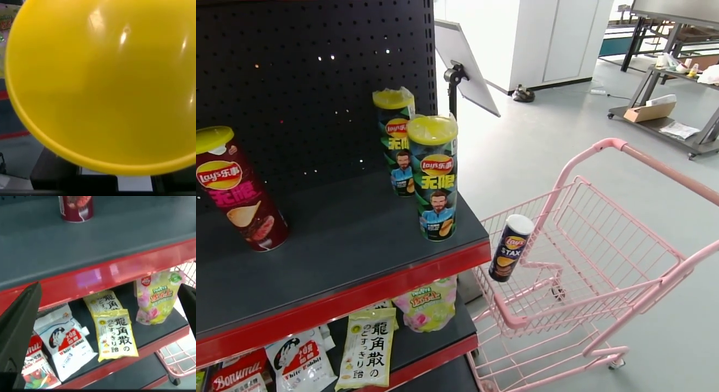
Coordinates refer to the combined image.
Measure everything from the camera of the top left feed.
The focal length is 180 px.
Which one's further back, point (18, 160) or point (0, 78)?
Point (18, 160).
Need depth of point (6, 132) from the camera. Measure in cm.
Roughly 105 cm.
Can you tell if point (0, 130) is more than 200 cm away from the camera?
No.
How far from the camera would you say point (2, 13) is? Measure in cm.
Roughly 68 cm.
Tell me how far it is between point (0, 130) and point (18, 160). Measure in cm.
Roughly 21 cm.
